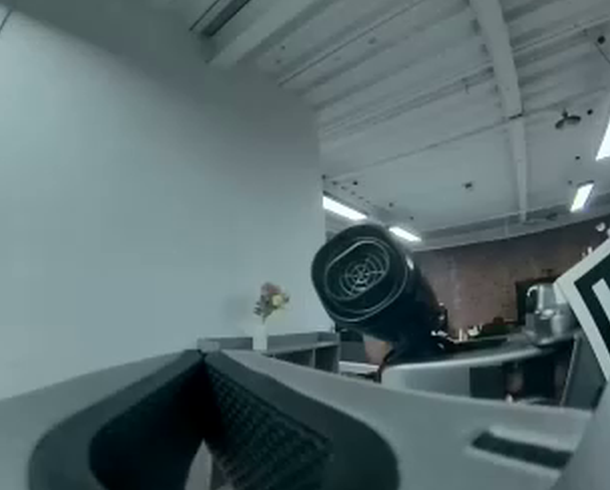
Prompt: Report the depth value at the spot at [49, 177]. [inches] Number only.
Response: 28.4

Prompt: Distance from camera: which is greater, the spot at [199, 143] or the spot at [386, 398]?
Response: spot at [199, 143]

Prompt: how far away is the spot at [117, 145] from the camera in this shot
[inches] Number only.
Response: 36.9

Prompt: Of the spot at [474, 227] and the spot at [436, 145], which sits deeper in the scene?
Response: spot at [474, 227]

